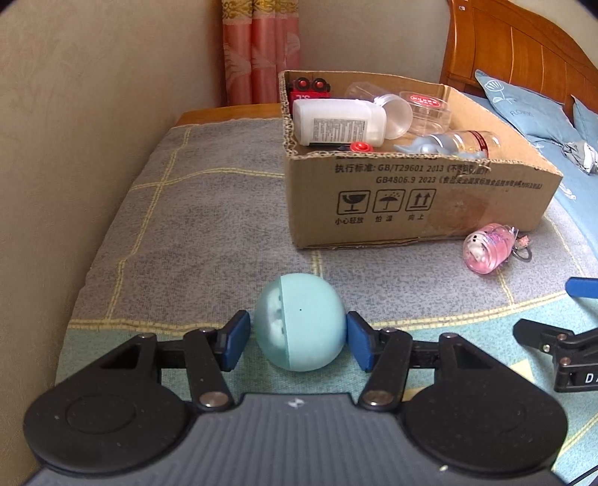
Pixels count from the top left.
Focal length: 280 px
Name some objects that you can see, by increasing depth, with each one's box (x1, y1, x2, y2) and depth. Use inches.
cardboard box: [279, 71, 562, 248]; 6.6 in
pink keychain bottle: [463, 223, 517, 274]; 6.9 in
clear plastic bottle: [394, 130, 502, 159]; 8.3 in
white plastic bottle: [293, 98, 386, 147]; 9.2 in
clear plastic cup: [345, 81, 413, 140]; 10.7 in
clear plastic cup: [399, 92, 451, 136]; 11.2 in
red toy: [287, 77, 330, 114]; 11.6 in
pink curtain: [222, 0, 300, 105]; 19.9 in

